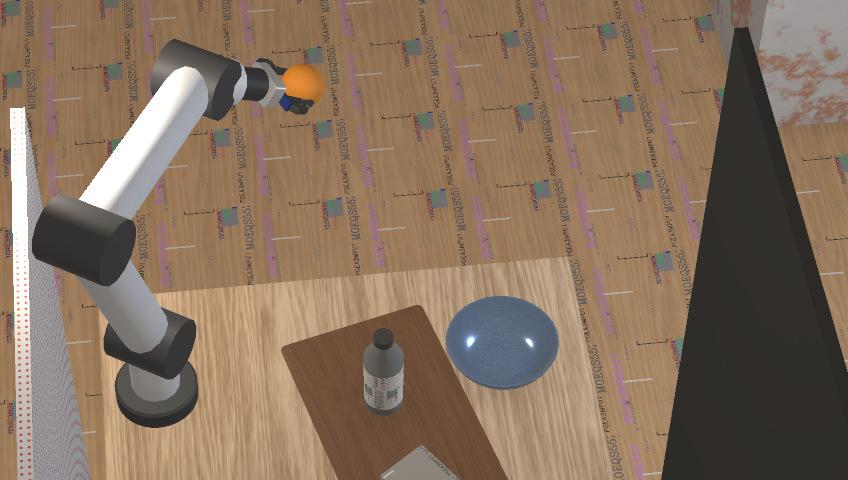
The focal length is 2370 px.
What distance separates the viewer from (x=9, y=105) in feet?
16.088

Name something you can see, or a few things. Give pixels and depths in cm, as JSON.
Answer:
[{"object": "bowl", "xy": [502, 342], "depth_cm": 365.4}]

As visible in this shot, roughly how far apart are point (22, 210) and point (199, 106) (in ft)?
1.093

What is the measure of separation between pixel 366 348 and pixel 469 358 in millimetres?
200

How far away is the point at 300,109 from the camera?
3625 mm

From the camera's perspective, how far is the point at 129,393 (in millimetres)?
3548

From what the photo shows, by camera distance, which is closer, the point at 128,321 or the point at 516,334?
the point at 128,321

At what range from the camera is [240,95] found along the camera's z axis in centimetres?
355.3

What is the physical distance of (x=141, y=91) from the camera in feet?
16.182

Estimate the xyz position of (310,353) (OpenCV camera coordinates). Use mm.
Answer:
(-174, 174, 3640)

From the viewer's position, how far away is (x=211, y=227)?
470.6cm

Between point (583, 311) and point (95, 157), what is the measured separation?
1.048m

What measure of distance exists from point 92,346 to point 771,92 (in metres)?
1.452

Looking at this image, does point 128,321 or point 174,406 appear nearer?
point 128,321

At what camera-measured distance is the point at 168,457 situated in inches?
138.54

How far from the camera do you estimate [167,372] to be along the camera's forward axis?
3443 mm

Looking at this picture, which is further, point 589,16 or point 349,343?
point 589,16

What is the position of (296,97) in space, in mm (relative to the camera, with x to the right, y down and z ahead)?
(-196, -219, 3640)
